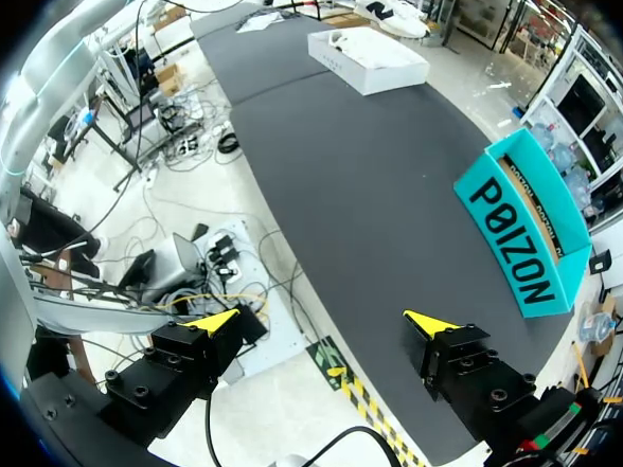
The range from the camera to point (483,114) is 154.9 centimetres.
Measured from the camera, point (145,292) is 87.2 centimetres away.
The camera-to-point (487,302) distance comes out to 37.4 centimetres.
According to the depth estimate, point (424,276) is 40.9 centimetres from the camera.
